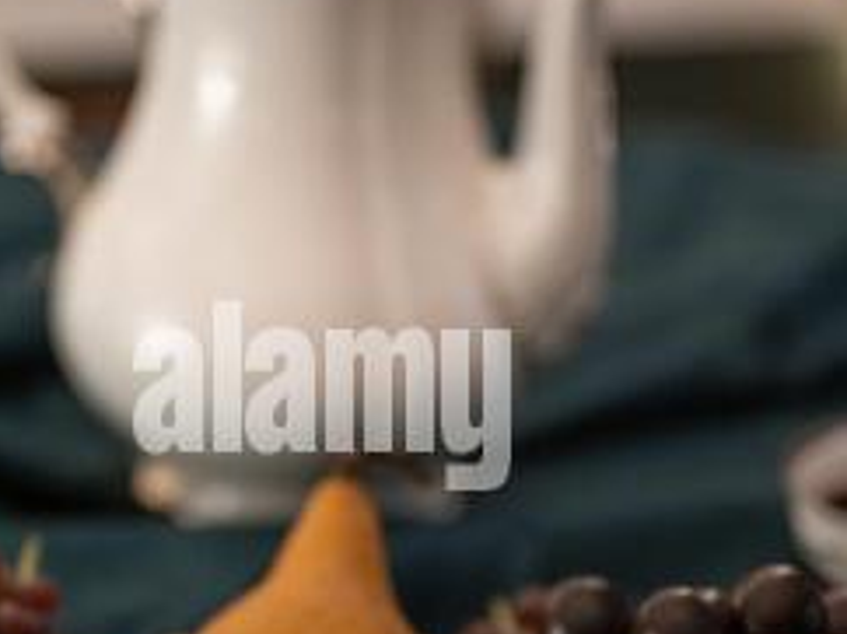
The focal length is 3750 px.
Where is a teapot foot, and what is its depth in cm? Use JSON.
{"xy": [278, 492], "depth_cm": 113.0}
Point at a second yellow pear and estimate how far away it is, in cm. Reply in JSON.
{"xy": [334, 628], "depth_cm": 89.4}
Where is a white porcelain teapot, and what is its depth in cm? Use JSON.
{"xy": [299, 85], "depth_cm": 111.4}
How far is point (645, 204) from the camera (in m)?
1.423
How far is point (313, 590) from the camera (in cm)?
90.6
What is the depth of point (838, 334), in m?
1.274
